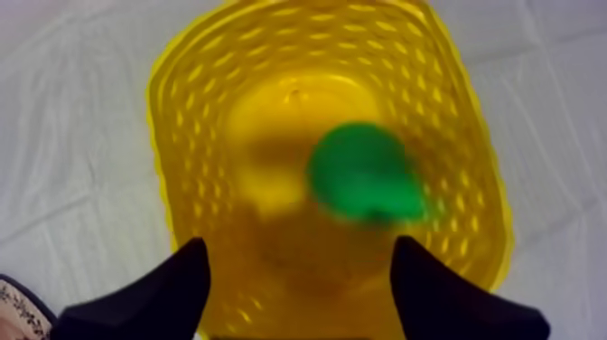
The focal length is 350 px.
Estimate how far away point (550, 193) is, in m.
0.279
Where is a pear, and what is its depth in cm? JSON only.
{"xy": [366, 176], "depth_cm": 27.7}
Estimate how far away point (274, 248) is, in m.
0.267
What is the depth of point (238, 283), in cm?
22.8
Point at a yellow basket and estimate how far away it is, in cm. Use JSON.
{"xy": [176, 136], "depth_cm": 20.4}
